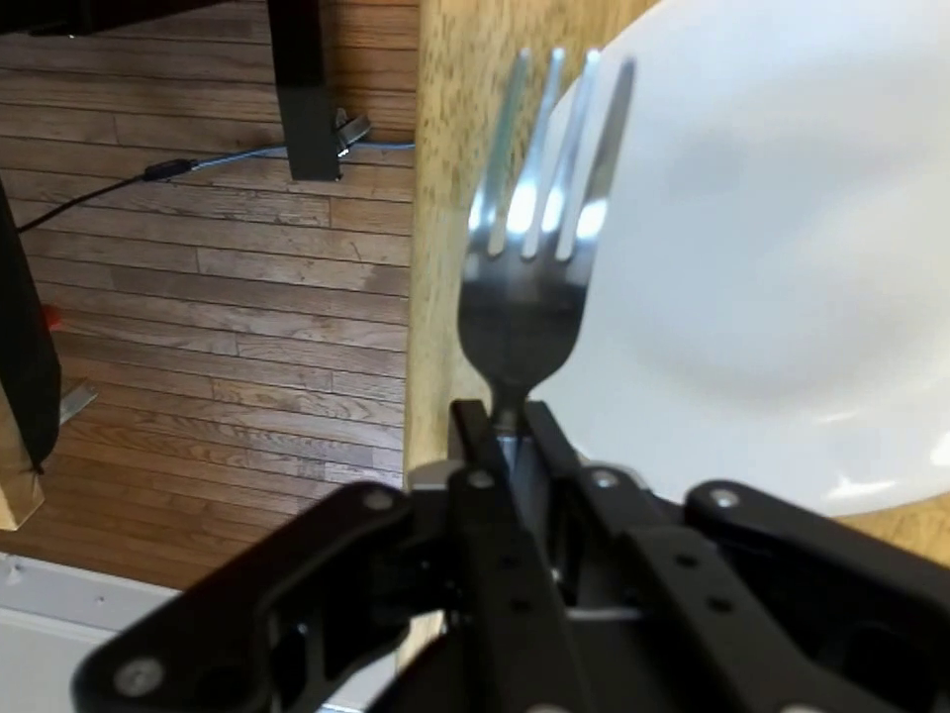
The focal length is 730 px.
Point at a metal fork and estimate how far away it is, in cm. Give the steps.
Pixel: (523, 283)
Edges: (468, 224), (594, 253)
Span in pixels = sqrt((594 - 468)**2 + (253 - 224)**2) = 129 px
Real span ~ 3.0 cm
Depth = focal length * real span / span in pixels = 730 * 3.0 / 129 = 17.0 cm
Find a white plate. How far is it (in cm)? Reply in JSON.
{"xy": [784, 367], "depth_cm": 23.5}
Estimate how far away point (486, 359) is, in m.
0.169
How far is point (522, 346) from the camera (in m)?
0.168
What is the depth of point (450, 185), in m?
0.232
